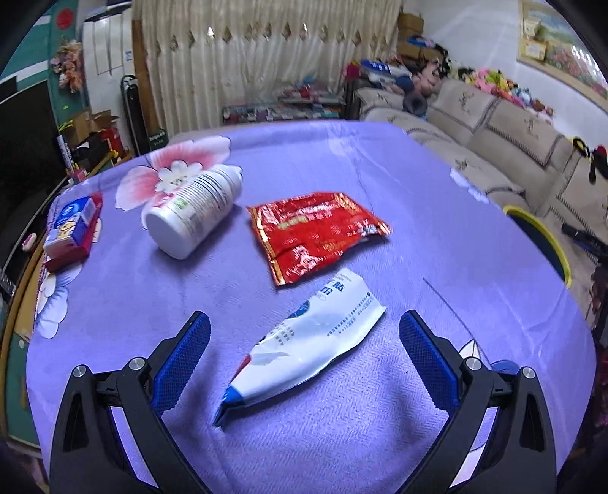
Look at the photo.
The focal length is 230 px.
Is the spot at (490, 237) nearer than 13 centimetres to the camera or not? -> No.
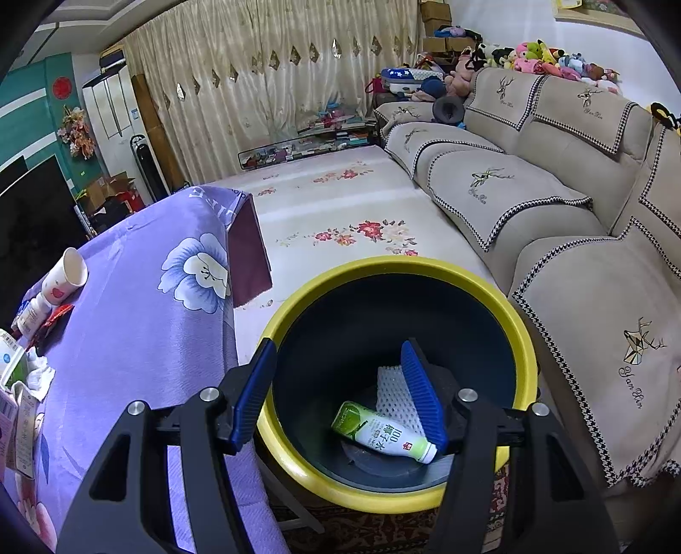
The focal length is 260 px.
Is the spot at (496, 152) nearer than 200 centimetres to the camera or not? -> Yes.
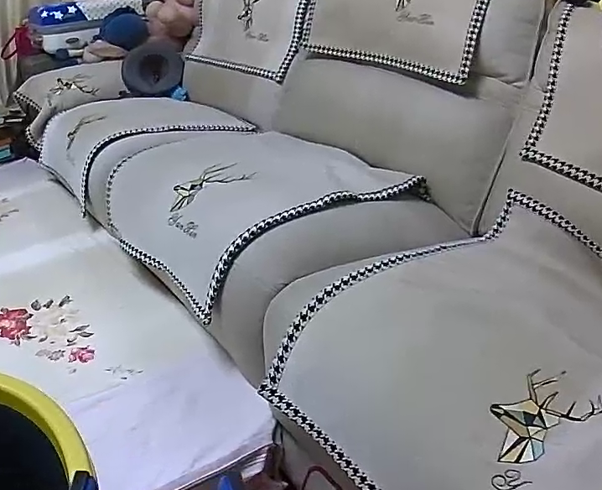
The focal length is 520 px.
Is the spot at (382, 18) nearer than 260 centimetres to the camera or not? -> Yes.
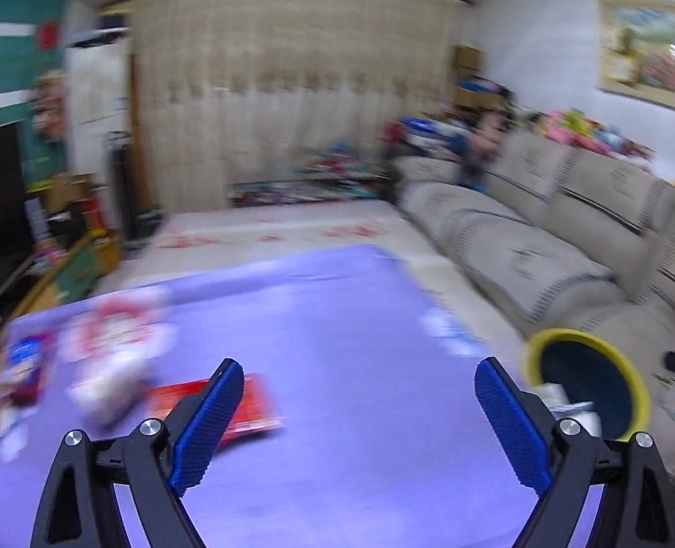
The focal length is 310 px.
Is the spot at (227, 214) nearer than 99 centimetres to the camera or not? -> No.
